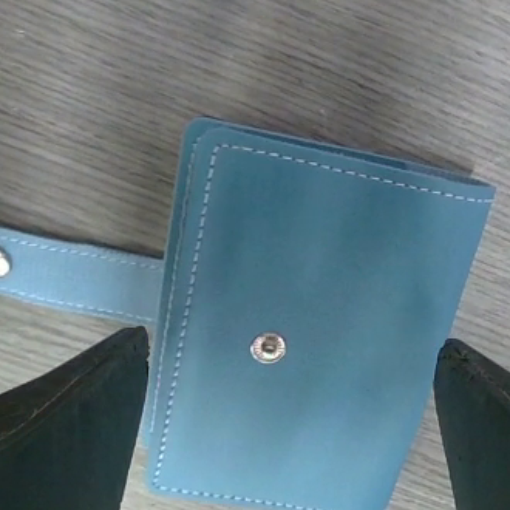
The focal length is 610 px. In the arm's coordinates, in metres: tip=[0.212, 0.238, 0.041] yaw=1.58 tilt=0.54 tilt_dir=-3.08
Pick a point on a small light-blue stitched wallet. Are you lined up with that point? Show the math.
Small light-blue stitched wallet: at (302, 294)
Going straight down, the gripper lands at: (288, 343)
Gap right in the image ≈ 0.003 m
Gap up in the image ≈ 0.013 m
Image right, in the arm's axes = (cos(yaw), sin(yaw)) = (cos(1.58), sin(1.58)) = (-0.009, 1.000)
Image up, in the arm's axes = (-sin(yaw), cos(yaw)) = (-1.000, -0.009)
Move = gap right * image right + gap up * image up = 0.003 * (-0.009, 1.000) + 0.013 * (-1.000, -0.009) = (-0.013, 0.003) m
Goal = tip + move = (0.212, 0.238) + (-0.013, 0.003) = (0.199, 0.241) m
Distance to move = sqrt((-0.013)^2 + 0.003^2) = 0.013 m
Lined up (within 0.02 m)? 0.013 < 0.02, so yes
